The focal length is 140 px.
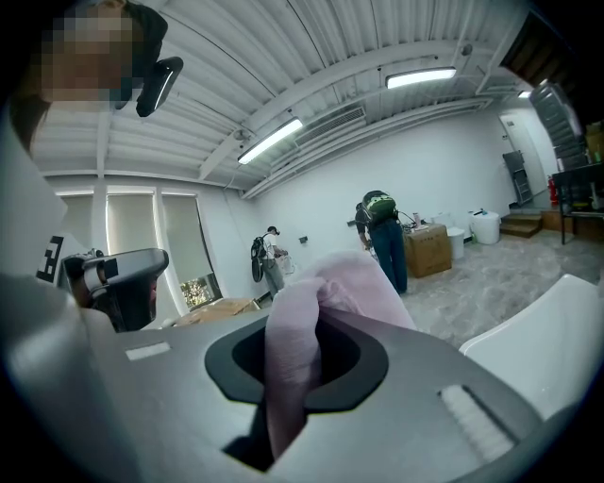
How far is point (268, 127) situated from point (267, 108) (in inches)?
17.98

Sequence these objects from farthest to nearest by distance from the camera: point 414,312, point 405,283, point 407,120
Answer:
point 407,120 → point 405,283 → point 414,312

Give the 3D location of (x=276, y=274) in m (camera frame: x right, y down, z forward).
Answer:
(-0.482, 0.714, 2.500)

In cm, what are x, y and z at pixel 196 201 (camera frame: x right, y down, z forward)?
(-206.3, -66.2, 233.4)

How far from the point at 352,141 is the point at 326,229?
177.4cm

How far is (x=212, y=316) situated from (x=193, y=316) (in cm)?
56.2

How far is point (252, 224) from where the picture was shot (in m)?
3.389

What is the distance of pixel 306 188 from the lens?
3.032m

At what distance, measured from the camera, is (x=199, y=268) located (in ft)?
6.977

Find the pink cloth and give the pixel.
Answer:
(302,320)

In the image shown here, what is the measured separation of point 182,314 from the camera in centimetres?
163.5

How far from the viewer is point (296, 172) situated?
9.748 ft

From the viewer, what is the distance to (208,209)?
8.096 feet

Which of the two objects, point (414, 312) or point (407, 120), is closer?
point (414, 312)

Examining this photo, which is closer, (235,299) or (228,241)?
(235,299)

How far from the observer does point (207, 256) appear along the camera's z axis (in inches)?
90.71

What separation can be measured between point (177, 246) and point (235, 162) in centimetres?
182.4

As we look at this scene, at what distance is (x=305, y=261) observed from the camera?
321.6 centimetres
